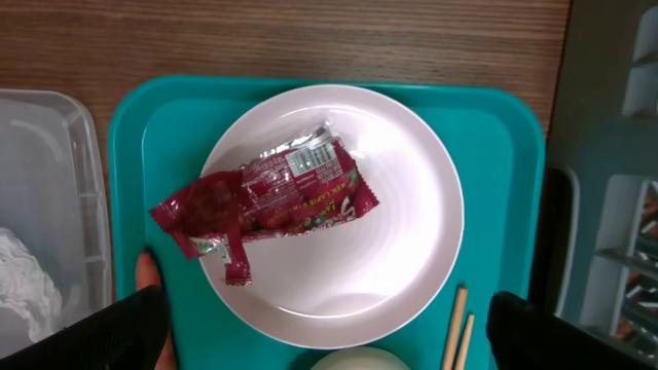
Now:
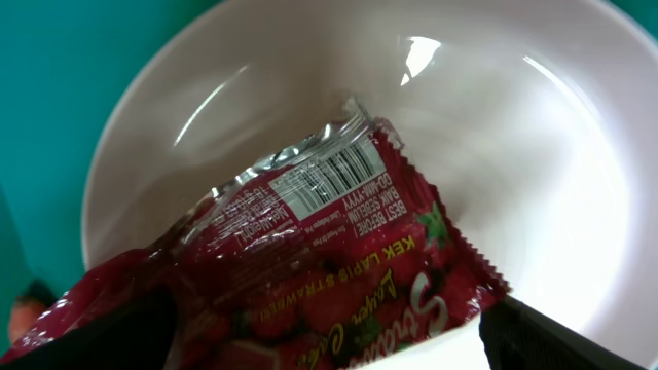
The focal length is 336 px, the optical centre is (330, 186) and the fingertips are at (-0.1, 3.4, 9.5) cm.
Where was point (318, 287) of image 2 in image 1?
[298, 207]
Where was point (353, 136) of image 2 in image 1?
[324, 141]
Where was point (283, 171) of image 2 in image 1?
[292, 150]
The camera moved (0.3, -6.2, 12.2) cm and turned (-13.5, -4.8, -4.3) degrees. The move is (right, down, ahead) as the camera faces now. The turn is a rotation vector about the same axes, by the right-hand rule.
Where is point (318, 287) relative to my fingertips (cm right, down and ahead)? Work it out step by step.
Same point in image 1: (298, 207)
Lens distortion: small
Corrected for the turn = (298, 207) rotated by (13.5, 4.8, 4.3) degrees = (328, 126)
Parallax in y = 126 - 287 = -161 px
Pixels from centre = 126 - 186 = -60 px
Depth = (focal length · move down - pixels from centre · move ahead) / parallax = (336 · (-6.2) - (-60) · 12.2) / (-161) = (-2083.2 - (-732)) / (-161) = -1351.2 / (-161) = 8.4 cm
Right of the camera = (x - centre x) · depth / focal length = (318 - 330) · 8.4 / 336 = -0.3 cm
Down from the camera = (y - centre y) · depth / focal length = (287 - 186) · 8.4 / 336 = 2.5 cm
Offset = (right, down, depth) - fingertips = (-0.3, 2.5, 8.4) - (-0.1, 3.4, 9.5) = (-0.2, -0.9, -1.1) cm
Would closing now pinch that exact spot? maybe
